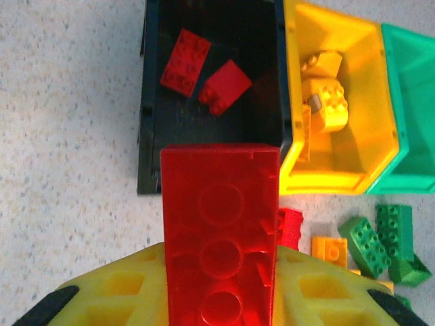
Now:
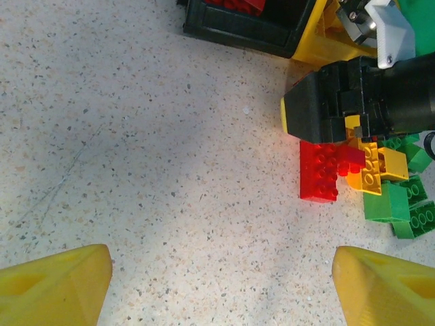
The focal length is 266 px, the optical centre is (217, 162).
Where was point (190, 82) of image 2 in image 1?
[150, 234]
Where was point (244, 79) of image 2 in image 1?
hidden
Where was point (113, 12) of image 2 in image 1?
[66, 170]
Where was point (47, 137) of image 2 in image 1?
out of view
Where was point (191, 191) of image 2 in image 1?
out of view
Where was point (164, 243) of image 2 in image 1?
out of view
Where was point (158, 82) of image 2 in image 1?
[114, 244]
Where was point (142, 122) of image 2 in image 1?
hidden
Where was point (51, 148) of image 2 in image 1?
out of view
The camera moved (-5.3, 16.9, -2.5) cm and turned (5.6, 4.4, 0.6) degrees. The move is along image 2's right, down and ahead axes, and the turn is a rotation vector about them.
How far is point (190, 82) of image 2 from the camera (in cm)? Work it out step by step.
In image 1: (150, 234)
Lens distortion: small
Without the rotation = (150, 234) rotated by (-5.6, -4.4, -0.6) degrees = (126, 266)
Disparity in y = 266 - 82 = 184 px
Pixels from centre = 266 - 162 = 104 px
Depth = (focal length * move down - pixels from centre * move ahead) / disparity = (266 * 16.9 - 104 * (-2.5)) / 184 = (4495.4 - (-260)) / 184 = 4755.4 / 184 = 25.8 cm
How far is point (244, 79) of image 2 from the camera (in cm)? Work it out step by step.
In image 1: hidden, so can't triangulate
Depth by eye ≈ 28.5 cm
